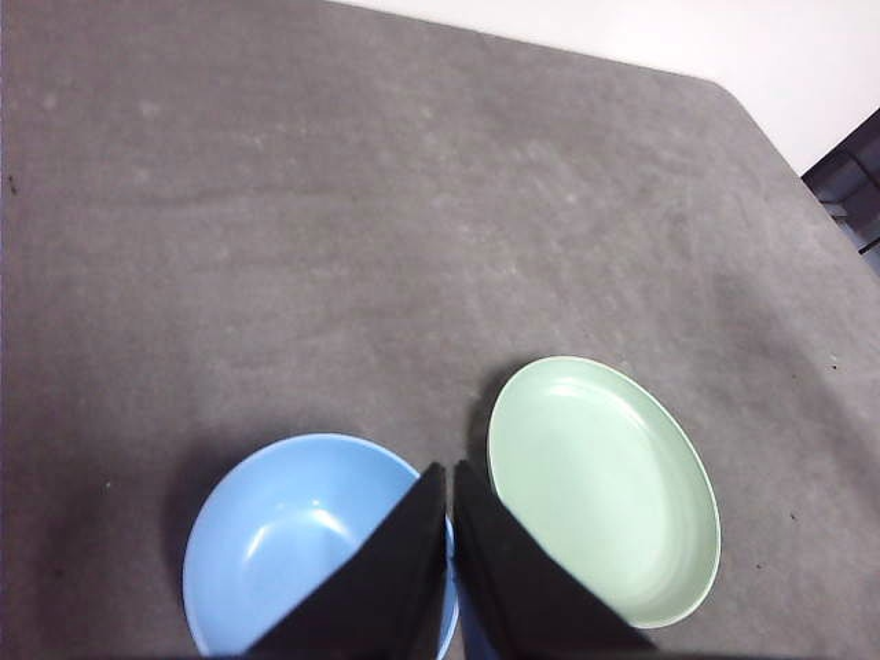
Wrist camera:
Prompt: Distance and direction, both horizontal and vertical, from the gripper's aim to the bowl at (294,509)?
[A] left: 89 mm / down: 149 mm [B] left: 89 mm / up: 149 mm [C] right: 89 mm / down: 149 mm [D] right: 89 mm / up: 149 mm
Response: [A] left: 89 mm / down: 149 mm

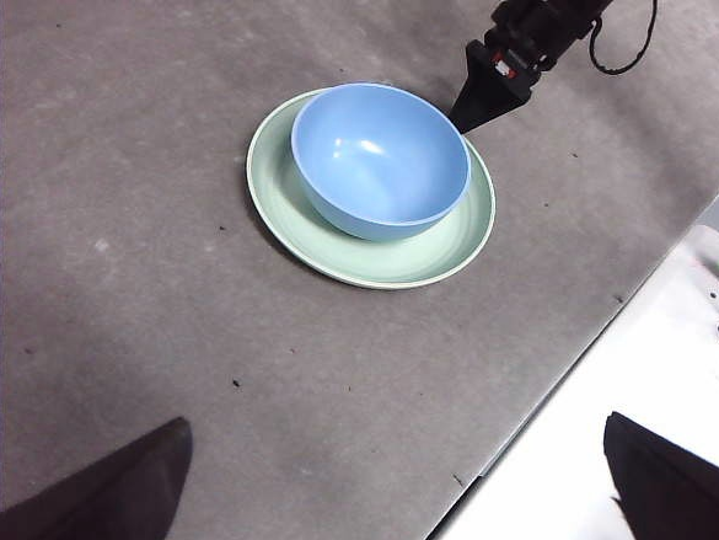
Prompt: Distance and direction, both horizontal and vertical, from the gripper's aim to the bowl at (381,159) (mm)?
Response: Left: 17 mm / up: 15 mm.

